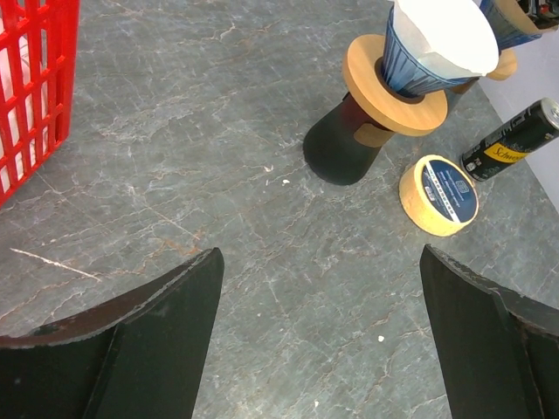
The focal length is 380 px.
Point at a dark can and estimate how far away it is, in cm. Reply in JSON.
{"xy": [540, 124], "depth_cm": 48.9}
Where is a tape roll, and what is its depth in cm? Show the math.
Pixel: (437, 188)
Edges: (412, 167), (463, 226)
Size in pixels = √((463 − 412)² + (226 − 167)²) = 78 px
Actual size ≈ 10.1 cm
Distance = focal length × actual size / size in pixels = 380 × 10.1 / 78 = 49.2 cm
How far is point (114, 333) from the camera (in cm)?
7.2
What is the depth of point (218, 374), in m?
0.32
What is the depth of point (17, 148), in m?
0.27
